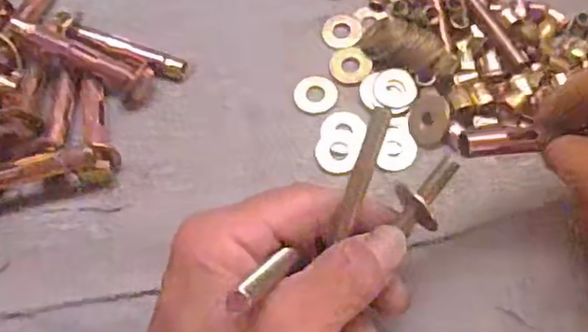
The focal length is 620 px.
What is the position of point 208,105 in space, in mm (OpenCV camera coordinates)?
(-40, -29, 297)

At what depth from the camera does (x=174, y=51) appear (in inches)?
12.08

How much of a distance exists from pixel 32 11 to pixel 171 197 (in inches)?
4.59

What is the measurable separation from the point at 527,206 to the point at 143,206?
16.4 cm

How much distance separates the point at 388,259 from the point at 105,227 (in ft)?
0.406

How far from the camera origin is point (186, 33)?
0.313 metres

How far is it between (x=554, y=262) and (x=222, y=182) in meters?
0.147

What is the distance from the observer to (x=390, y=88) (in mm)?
287

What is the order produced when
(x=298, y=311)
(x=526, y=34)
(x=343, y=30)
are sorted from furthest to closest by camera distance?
(x=343, y=30) > (x=526, y=34) > (x=298, y=311)

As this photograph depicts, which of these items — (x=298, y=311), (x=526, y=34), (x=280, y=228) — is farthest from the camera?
(x=526, y=34)

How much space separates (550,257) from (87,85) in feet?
0.721

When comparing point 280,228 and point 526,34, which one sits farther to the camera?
point 526,34

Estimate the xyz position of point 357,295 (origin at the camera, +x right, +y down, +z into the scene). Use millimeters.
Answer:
(21, 41, 202)

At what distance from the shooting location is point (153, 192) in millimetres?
278

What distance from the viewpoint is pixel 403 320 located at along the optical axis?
250 millimetres

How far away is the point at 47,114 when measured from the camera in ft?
0.931

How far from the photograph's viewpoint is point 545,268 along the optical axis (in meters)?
0.256

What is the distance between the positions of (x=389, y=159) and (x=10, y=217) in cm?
16.1

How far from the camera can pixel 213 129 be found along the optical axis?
292 mm

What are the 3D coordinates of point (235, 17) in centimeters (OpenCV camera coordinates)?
(-3.0, -7.6, 31.7)

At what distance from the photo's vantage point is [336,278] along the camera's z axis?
0.653 ft

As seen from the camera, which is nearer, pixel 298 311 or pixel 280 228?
pixel 298 311

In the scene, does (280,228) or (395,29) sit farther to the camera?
(395,29)
